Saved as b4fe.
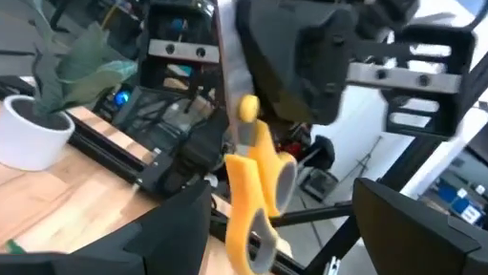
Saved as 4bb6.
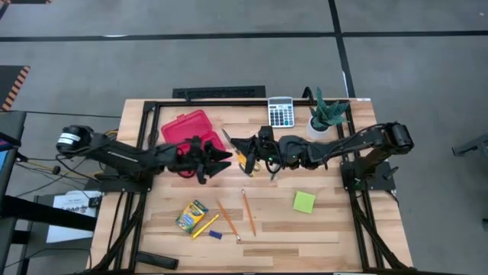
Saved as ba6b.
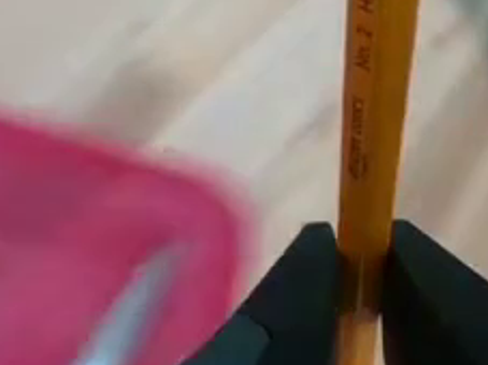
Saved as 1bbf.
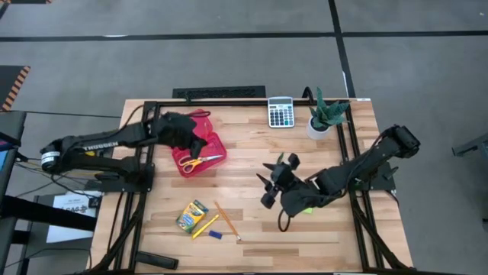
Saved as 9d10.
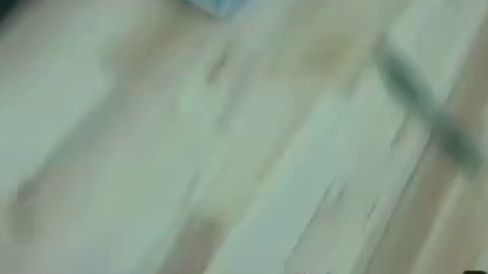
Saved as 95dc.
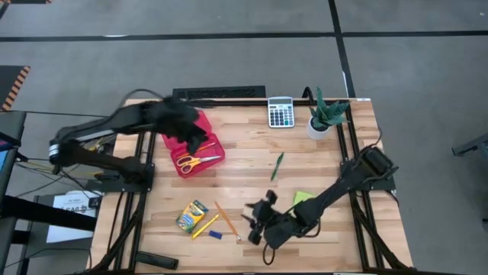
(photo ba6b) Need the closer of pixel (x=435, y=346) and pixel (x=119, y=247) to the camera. That would be pixel (x=435, y=346).
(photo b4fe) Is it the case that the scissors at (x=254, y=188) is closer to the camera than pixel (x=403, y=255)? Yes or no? no
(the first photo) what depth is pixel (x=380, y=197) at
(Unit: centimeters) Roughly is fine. Roughly 9 cm.
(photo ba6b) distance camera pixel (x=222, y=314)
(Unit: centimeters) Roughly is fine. About 28 cm from the camera.
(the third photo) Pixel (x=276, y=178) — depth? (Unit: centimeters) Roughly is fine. 31 cm.
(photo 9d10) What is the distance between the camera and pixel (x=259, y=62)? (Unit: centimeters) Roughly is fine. I'd estimate 46 cm.
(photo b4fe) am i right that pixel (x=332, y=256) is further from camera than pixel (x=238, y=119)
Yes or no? yes
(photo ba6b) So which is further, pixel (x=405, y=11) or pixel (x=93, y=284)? Pixel (x=93, y=284) lies farther out.
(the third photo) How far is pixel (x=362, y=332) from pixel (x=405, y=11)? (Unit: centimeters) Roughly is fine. Around 5 cm, point to point.
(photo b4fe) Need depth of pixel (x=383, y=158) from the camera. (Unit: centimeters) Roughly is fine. 475 cm.
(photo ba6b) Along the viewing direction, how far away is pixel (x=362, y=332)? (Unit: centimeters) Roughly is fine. Estimated at 10 cm.
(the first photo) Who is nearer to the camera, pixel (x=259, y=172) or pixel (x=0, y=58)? Pretty sure it's pixel (x=259, y=172).
